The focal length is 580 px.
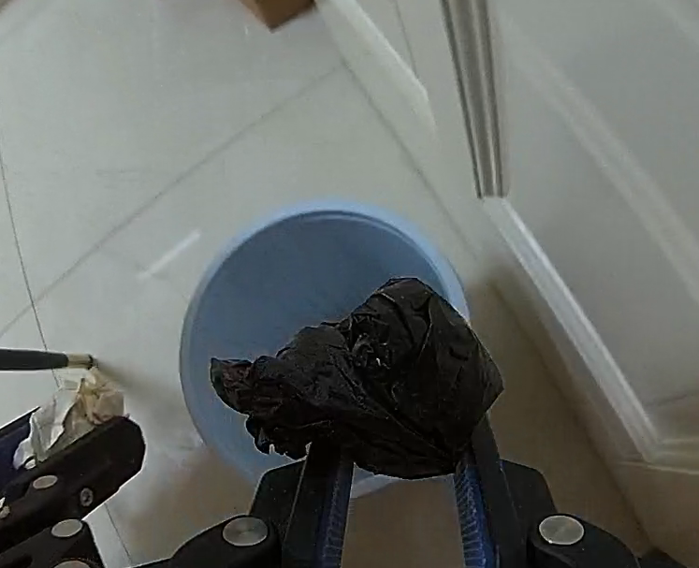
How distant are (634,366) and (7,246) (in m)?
1.02

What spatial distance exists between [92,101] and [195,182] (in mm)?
335

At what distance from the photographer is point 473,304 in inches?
27.44

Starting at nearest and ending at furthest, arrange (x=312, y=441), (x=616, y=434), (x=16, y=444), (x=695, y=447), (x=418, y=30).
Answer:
1. (x=312, y=441)
2. (x=16, y=444)
3. (x=695, y=447)
4. (x=418, y=30)
5. (x=616, y=434)

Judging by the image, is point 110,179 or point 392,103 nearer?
point 392,103

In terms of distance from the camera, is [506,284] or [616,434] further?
[506,284]

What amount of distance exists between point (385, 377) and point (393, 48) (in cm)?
45.0

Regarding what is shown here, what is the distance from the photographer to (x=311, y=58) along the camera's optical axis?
2.829 feet

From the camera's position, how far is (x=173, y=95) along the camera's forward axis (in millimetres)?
919

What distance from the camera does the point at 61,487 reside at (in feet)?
0.44

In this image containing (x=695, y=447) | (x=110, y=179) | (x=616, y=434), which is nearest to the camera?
(x=695, y=447)

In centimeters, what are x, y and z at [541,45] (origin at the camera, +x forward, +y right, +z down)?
(19.3, 7.0, -8.9)

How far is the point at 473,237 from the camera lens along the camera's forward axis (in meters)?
0.63

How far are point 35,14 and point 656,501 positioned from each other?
59.59 inches

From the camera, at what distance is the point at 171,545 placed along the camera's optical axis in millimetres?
711

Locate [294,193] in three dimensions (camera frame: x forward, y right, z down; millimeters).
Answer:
(804, -78, -127)

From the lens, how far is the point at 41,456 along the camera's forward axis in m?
0.17

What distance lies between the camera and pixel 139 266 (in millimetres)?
842

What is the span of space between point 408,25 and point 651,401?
301 millimetres

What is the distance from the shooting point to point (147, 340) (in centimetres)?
80.4

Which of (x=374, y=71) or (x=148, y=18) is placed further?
(x=148, y=18)

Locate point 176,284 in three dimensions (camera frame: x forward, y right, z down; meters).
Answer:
(0.815, -0.252, 0.000)

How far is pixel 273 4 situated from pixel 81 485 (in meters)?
0.84
